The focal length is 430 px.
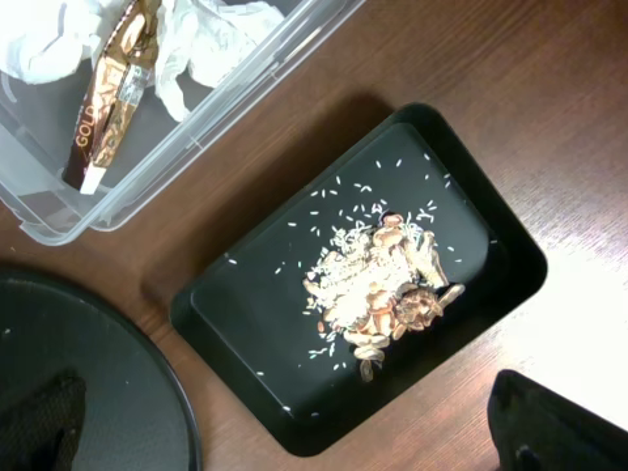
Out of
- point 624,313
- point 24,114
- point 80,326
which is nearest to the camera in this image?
point 24,114

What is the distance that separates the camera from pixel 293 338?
0.390m

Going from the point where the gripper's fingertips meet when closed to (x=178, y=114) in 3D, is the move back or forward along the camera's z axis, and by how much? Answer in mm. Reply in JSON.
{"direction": "forward", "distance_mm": 234}

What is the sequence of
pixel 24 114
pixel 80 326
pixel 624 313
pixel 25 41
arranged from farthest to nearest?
pixel 624 313
pixel 80 326
pixel 24 114
pixel 25 41

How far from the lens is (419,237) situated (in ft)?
1.244

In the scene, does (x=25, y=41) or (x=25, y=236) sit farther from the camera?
(x=25, y=236)

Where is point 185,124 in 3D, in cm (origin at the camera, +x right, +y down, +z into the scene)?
(-8.2, -7.0, 26.2)

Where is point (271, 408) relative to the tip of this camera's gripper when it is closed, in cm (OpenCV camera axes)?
(-3.3, 12.5, 29.4)

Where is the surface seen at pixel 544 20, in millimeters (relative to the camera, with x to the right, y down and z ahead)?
(192, -180, 365)

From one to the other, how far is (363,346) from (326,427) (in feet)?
0.264

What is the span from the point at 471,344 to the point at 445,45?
267 millimetres

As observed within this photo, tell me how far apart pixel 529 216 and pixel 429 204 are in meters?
0.091

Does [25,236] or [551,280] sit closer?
[25,236]

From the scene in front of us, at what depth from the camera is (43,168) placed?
326 mm

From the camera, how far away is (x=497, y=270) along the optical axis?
1.273ft

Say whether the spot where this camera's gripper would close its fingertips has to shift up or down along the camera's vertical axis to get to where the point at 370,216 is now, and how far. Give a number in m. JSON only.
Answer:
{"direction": "up", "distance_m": 0.051}

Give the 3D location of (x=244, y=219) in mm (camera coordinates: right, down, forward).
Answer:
(-62, -14, 373)

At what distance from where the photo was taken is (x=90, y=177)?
0.327 meters

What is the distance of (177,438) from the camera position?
1.300 ft

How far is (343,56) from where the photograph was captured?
359 mm

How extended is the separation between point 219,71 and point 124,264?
0.188m

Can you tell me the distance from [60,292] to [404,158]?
32.7 centimetres

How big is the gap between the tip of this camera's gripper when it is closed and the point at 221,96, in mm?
245

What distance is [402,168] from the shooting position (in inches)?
14.66

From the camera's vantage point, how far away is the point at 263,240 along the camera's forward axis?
374 millimetres

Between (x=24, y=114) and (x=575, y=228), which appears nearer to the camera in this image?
(x=24, y=114)

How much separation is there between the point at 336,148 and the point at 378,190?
5.1cm
